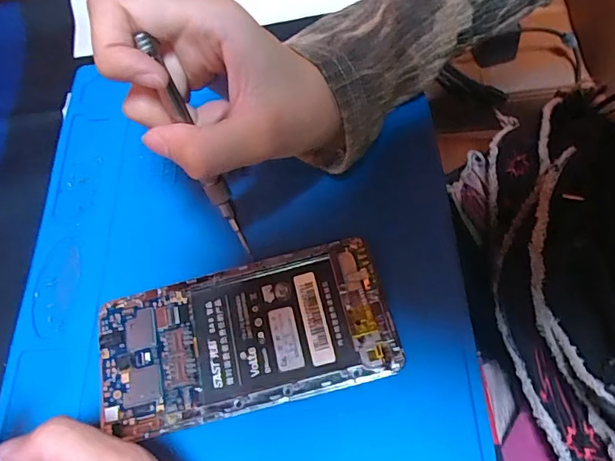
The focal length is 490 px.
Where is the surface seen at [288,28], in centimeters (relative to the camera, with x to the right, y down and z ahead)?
(-1.3, -14.1, 34.6)

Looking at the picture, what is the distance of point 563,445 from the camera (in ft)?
1.071

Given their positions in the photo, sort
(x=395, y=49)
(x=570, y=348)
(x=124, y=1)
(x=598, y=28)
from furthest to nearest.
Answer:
1. (x=598, y=28)
2. (x=570, y=348)
3. (x=395, y=49)
4. (x=124, y=1)

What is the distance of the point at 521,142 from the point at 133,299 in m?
0.355

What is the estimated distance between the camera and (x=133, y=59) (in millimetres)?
176

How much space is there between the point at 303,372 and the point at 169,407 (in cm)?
6.3

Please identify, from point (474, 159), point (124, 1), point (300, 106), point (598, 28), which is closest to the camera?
point (124, 1)

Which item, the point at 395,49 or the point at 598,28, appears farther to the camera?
the point at 598,28

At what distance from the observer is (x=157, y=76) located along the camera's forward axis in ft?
0.594

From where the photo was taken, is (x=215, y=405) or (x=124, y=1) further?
(x=215, y=405)

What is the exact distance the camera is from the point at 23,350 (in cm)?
24.8

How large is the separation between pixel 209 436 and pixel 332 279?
0.092 metres

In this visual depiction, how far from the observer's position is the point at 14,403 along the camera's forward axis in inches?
9.07

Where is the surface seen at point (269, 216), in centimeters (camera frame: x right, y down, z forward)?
(-2.1, -0.7, 26.7)

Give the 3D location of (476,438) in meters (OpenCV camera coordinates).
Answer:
(0.076, 0.094, 0.222)

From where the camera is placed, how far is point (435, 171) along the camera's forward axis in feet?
0.874

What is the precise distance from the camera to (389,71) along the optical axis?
250mm

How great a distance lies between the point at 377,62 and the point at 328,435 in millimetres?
181

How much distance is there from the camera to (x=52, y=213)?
287mm

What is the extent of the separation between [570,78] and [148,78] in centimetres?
66.0

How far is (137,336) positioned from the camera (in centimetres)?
24.1

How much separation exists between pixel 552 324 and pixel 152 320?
10.00 inches
